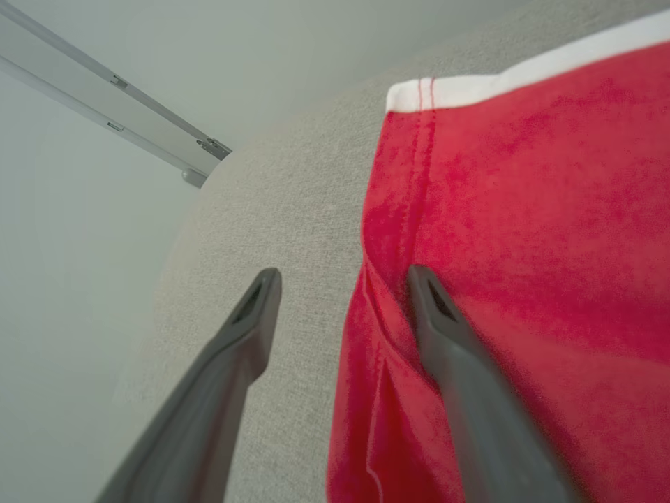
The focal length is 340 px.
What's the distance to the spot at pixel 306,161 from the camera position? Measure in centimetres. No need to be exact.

approx. 32cm

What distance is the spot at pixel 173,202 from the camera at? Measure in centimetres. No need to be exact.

approx. 103cm

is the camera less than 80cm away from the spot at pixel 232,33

yes

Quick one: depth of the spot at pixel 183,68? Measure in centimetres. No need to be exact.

approx. 76cm

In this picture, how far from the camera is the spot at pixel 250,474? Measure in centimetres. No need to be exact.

approx. 20cm

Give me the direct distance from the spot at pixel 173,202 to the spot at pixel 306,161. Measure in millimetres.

approx. 853mm

